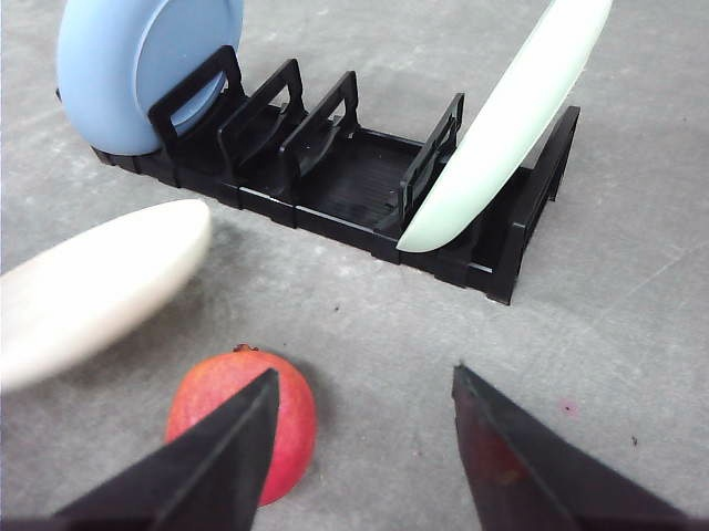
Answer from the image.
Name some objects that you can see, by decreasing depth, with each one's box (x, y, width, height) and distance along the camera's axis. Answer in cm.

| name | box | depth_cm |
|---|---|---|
| black dish rack | [94, 46, 486, 258] | 42.1 |
| blue plate | [58, 0, 185, 155] | 33.3 |
| white plate | [0, 200, 210, 193] | 28.2 |
| red pomegranate | [165, 345, 152, 161] | 25.2 |
| white plate | [398, 0, 215, 252] | 21.8 |

